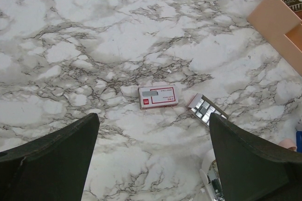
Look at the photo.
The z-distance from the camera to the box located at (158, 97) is 35.8 cm.
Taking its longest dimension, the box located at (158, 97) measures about 6.9 cm.
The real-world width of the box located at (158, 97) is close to 3.8 cm.
